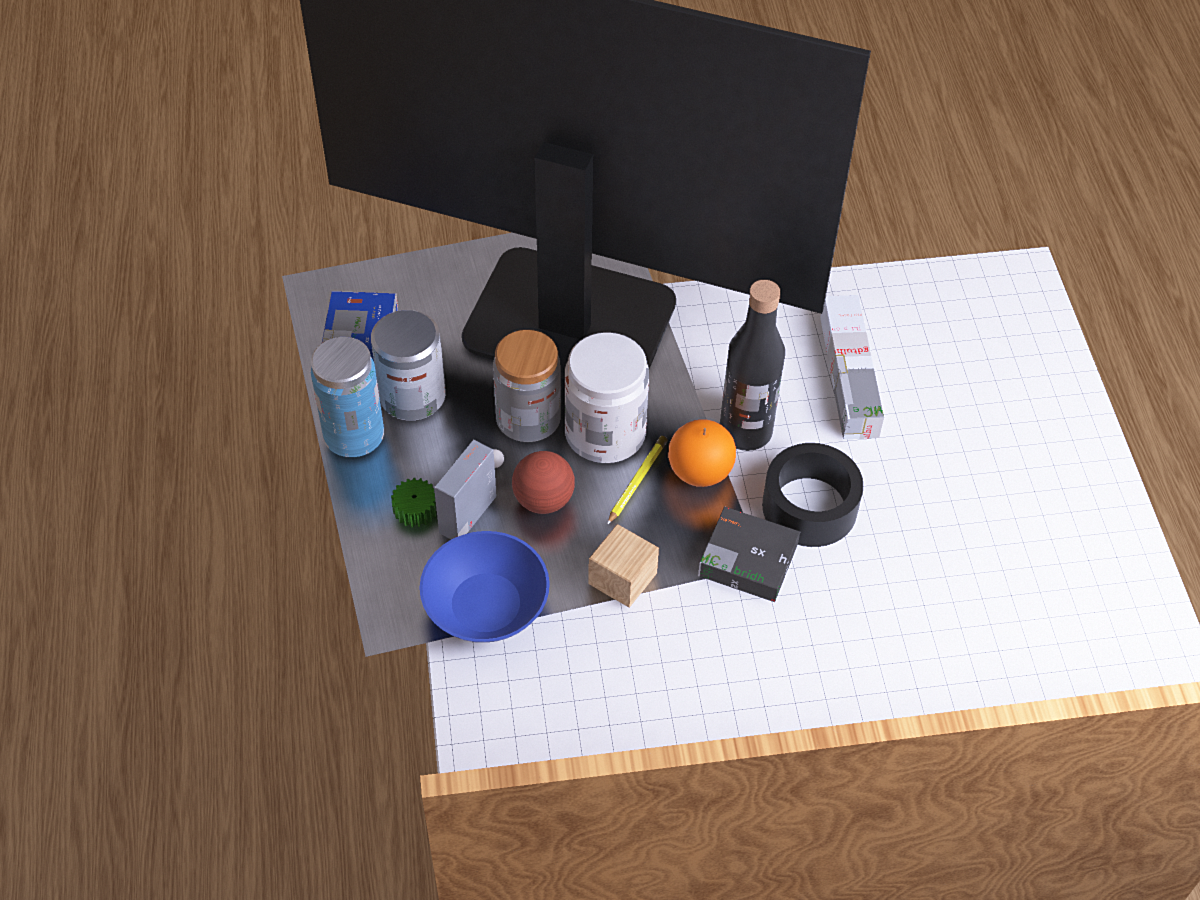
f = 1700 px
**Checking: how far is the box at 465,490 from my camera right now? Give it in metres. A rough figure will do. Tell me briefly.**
1.7 meters from the camera.

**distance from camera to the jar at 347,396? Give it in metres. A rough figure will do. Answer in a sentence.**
It's 1.8 meters away.

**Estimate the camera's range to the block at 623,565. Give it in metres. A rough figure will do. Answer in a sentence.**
Its depth is about 1.7 meters.

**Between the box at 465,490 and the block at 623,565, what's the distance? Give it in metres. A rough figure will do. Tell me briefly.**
Close to 0.2 meters.

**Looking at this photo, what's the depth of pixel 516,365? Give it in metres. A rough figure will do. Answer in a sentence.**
It's roughly 1.8 meters from the lens.

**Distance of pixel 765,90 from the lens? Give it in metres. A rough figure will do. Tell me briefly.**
Depth: 1.6 meters.

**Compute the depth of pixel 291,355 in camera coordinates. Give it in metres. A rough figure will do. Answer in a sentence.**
The camera is 3.1 meters from pixel 291,355.

